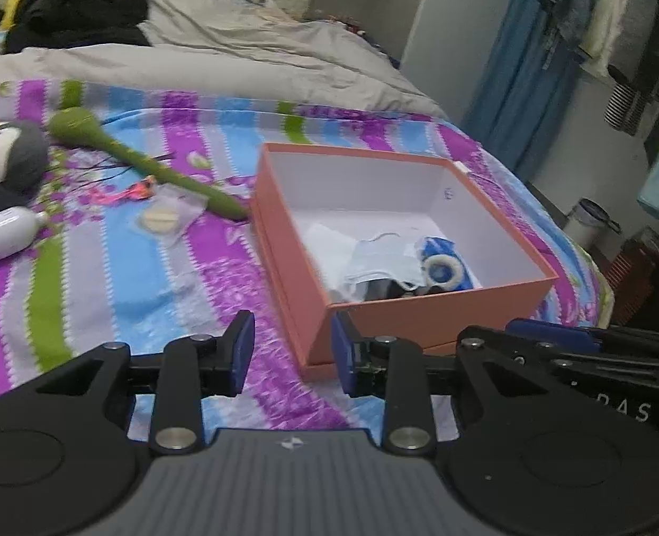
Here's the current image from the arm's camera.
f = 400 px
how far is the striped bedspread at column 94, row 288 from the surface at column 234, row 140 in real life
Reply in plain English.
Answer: Taking depth into account, the surface at column 234, row 140 and the striped bedspread at column 94, row 288 are 17.1 in apart.
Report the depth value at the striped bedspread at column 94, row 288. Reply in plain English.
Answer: The camera is separated from the striped bedspread at column 94, row 288 by 16.4 in.
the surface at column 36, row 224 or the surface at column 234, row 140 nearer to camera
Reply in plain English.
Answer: From the camera's viewpoint, the closer of the surface at column 36, row 224 and the surface at column 234, row 140 is the surface at column 36, row 224.
